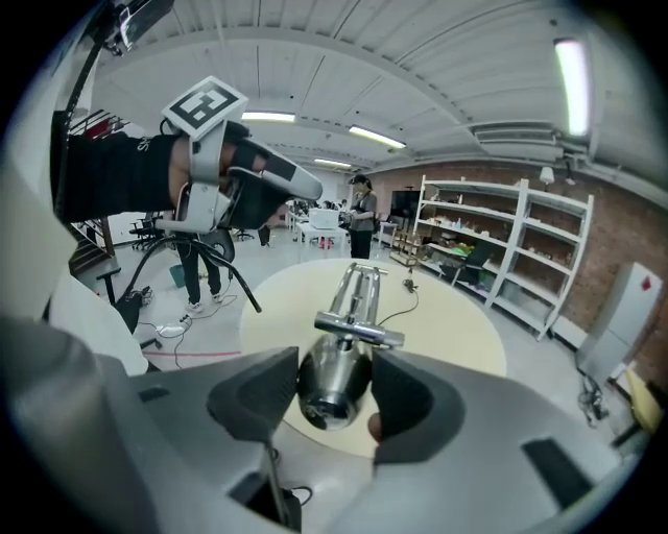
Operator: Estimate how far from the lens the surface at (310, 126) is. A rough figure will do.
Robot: 2.4 m
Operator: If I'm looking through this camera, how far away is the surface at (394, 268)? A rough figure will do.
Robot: 0.9 m
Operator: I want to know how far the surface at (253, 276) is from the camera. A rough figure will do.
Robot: 2.3 m
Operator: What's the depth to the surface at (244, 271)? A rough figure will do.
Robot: 2.4 m
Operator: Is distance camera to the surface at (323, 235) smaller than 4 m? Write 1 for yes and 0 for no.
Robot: 1
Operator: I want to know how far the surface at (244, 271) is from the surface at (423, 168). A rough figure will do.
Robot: 4.7 m
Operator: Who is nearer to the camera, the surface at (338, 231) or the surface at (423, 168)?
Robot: the surface at (338, 231)
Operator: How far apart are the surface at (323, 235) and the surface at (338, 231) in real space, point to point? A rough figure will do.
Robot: 0.2 m
